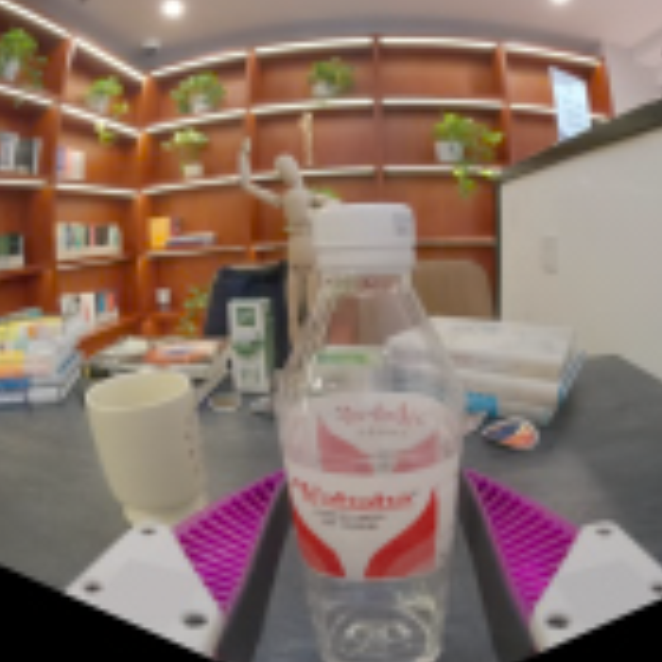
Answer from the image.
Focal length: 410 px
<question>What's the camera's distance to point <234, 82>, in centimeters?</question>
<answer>232.6 centimeters from the camera.</answer>
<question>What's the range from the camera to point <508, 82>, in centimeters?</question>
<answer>213.8 centimeters from the camera.</answer>
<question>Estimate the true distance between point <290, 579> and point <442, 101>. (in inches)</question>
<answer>Around 98.1 inches.</answer>
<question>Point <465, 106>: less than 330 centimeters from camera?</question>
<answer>yes</answer>
